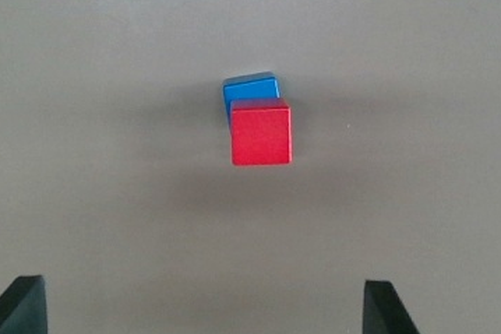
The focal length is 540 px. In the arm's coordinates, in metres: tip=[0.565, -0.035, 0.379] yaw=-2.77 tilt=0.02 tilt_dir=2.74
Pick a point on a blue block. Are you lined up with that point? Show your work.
Blue block: pixel (256, 85)
Where the gripper would land: (224, 111)
Offset right in the picture ~ 0.029 m
Offset up in the picture ~ 0.024 m
Picture right, in the arm's axes = (cos(yaw), sin(yaw)) = (cos(-2.77), sin(-2.77)) = (-0.932, -0.363)
Picture up, in the arm's axes = (-sin(yaw), cos(yaw)) = (0.363, -0.932)
Move = offset right * picture right + offset up * picture up = 0.029 * (-0.932, -0.363) + 0.024 * (0.363, -0.932) = (-0.018, -0.033) m
New position = tip + move = (0.565, -0.035) + (-0.018, -0.033) = (0.547, -0.068) m
Distance to move = sqrt((-0.018)**2 + (-0.033)**2) = 0.038 m
Lined up (within 0.02 m)? 0.038 >= 0.02, so no
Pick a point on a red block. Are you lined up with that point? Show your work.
Red block: pixel (261, 120)
Where the gripper would land: (224, 111)
Offset right in the picture ~ 0.031 m
Offset up in the picture ~ 0.001 m
Picture right, in the arm's axes = (cos(yaw), sin(yaw)) = (cos(-2.77), sin(-2.77)) = (-0.932, -0.363)
Picture up, in the arm's axes = (-sin(yaw), cos(yaw)) = (0.363, -0.932)
Move = offset right * picture right + offset up * picture up = 0.031 * (-0.932, -0.363) + 0.001 * (0.363, -0.932) = (-0.029, -0.012) m
New position = tip + move = (0.565, -0.035) + (-0.029, -0.012) = (0.536, -0.047) m
Distance to move = sqrt((-0.029)**2 + (-0.012)**2) = 0.031 m
Lined up (within 0.02 m)? 0.031 >= 0.02, so no
